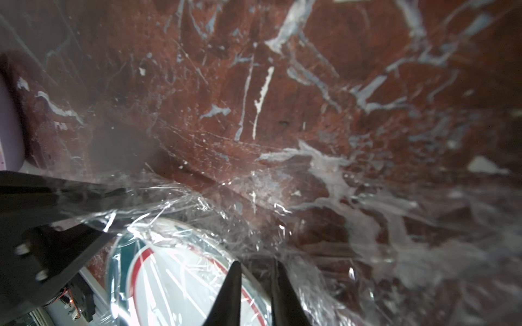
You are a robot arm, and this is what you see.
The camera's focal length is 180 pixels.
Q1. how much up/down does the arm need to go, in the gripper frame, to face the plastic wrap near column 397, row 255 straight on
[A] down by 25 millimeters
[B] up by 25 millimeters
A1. [B]

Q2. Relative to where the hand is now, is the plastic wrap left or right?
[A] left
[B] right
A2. [B]

